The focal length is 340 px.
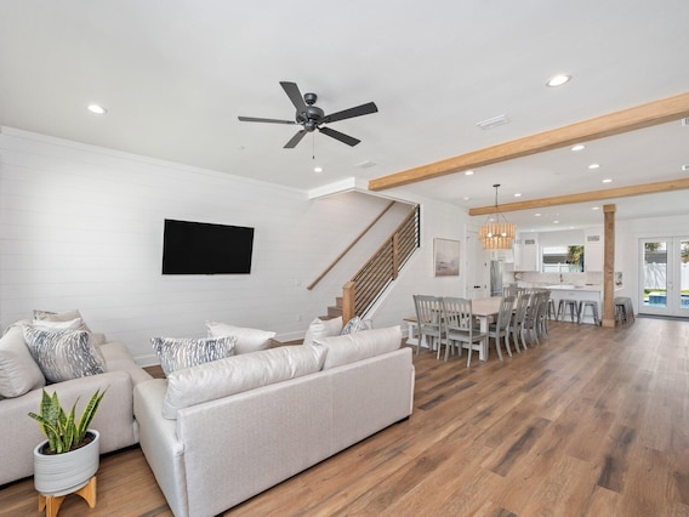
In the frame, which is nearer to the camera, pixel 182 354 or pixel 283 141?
pixel 182 354

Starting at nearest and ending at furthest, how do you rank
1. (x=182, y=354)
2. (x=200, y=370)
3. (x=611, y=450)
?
(x=200, y=370)
(x=182, y=354)
(x=611, y=450)

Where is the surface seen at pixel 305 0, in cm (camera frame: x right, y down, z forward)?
(-23, -145, 190)

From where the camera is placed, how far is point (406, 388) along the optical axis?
302 centimetres

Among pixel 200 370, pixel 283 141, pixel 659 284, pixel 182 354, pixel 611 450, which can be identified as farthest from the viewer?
pixel 659 284

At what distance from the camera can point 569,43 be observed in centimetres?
228

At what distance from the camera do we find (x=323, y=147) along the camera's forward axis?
4147 mm

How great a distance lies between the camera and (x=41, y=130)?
3.56 meters

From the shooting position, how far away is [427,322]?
531 centimetres

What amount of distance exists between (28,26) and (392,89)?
98.7 inches

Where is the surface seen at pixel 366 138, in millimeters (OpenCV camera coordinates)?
(248, -1372, 3903)

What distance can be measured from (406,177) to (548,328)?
17.1 ft

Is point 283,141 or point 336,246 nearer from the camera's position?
point 283,141

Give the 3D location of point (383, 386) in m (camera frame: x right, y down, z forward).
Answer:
(0.32, 1.05, 2.79)

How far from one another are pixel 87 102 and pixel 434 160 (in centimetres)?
401

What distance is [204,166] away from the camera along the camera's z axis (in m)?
4.88

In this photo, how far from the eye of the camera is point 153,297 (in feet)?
15.0

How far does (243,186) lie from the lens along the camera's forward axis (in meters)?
5.42

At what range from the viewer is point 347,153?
4.37m

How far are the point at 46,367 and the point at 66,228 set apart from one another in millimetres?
2228

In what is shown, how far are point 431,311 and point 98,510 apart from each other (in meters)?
4.30

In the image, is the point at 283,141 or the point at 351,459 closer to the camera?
the point at 351,459

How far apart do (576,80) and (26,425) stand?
4.59 m
